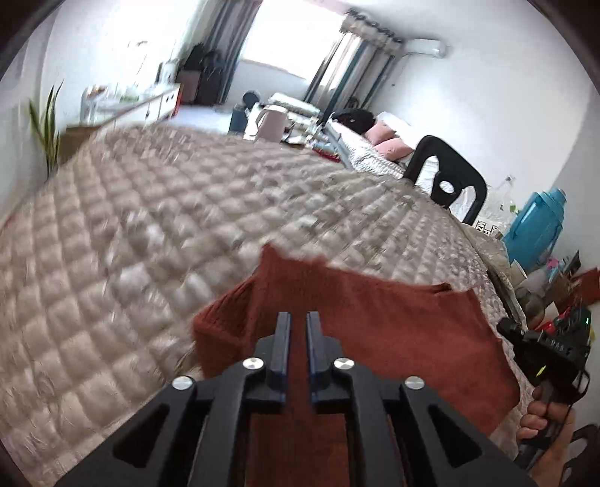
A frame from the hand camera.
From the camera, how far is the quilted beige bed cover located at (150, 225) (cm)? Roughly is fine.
About 17 cm.
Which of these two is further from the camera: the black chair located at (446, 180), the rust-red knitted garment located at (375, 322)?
The black chair.
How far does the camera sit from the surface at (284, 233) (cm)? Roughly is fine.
I'd say 23 cm.
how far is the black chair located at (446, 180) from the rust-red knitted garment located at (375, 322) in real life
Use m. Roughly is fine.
0.63 m or so.
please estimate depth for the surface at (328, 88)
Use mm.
Somewhere near 3142 mm.
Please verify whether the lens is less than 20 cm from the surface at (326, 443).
yes
